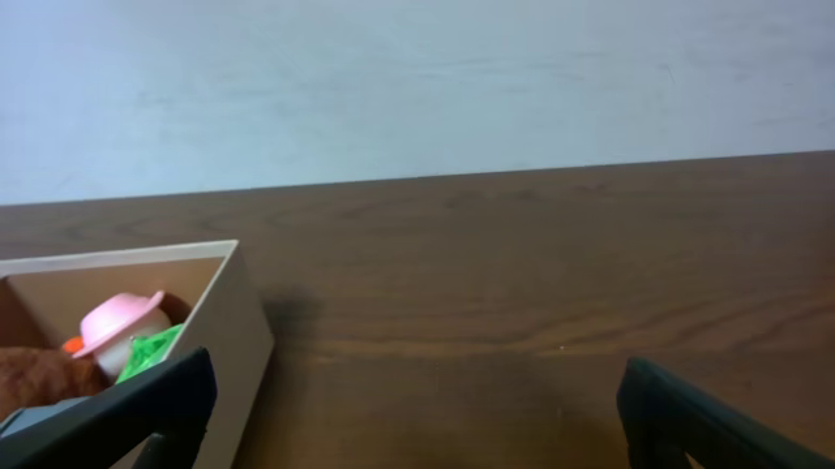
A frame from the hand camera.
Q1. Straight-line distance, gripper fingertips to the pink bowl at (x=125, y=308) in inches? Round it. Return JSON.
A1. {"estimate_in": 11}

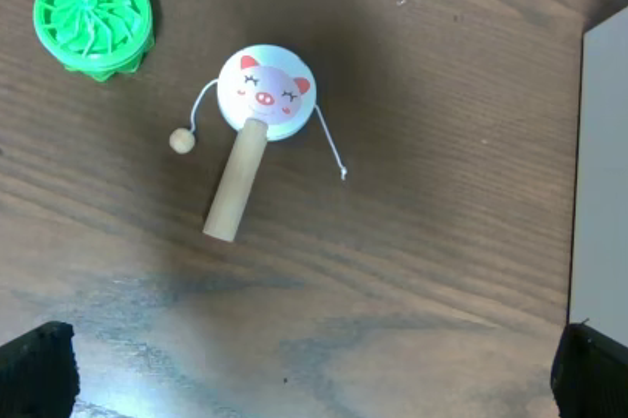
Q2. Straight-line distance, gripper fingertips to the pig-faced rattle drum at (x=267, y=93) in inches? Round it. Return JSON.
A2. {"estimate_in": 7}

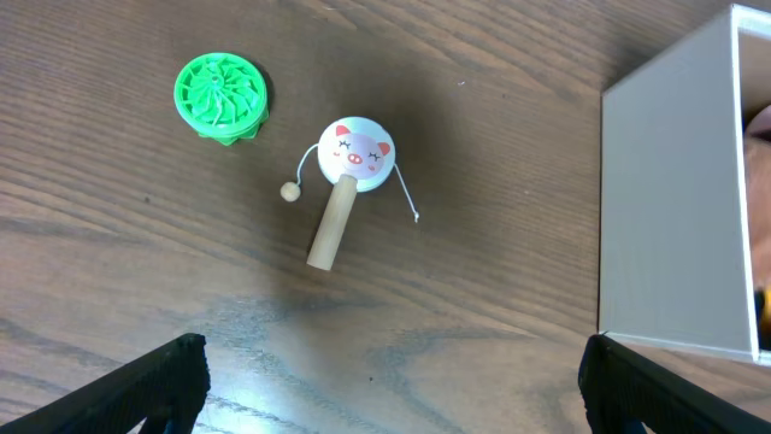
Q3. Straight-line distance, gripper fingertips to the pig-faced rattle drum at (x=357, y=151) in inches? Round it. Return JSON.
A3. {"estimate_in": 7}

